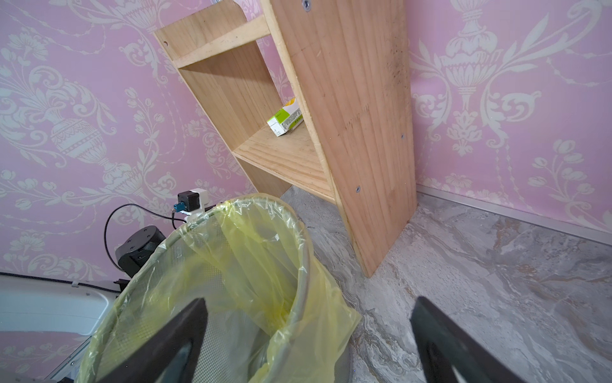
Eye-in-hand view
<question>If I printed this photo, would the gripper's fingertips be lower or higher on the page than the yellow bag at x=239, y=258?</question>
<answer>Lower.</answer>
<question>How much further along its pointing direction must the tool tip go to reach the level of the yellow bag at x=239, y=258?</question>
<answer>0.189 m.</answer>
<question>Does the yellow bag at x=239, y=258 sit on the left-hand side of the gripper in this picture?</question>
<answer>Yes.</answer>
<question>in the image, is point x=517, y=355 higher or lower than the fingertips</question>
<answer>Lower.</answer>
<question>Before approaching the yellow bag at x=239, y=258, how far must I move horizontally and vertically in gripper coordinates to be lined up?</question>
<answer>Left by 0.107 m; down by 0.152 m.</answer>
